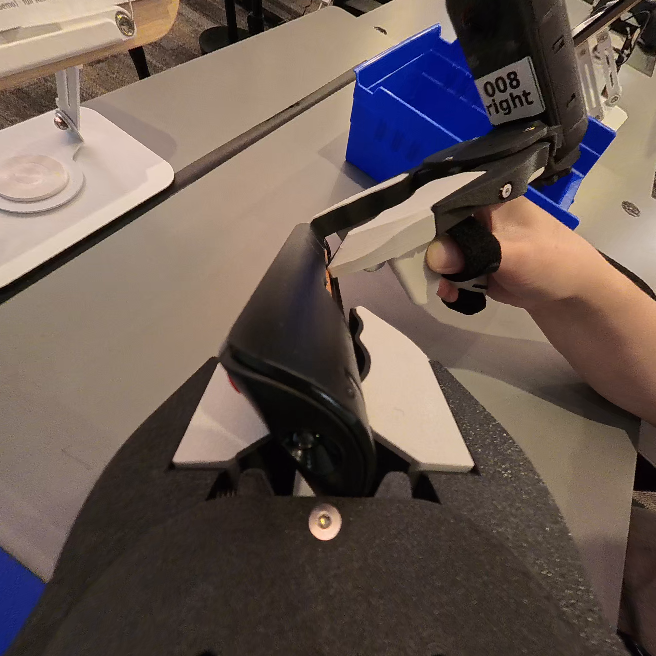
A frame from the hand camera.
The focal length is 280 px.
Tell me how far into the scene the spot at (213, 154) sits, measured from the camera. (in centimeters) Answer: About 34.9 centimeters
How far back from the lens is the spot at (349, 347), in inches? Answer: About 3.0 inches
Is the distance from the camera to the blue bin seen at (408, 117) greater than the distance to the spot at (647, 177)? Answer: No
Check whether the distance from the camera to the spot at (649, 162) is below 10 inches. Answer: No
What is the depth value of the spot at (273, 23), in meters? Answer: About 1.832 meters
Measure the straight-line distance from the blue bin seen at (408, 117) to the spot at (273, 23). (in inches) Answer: About 94.9 inches
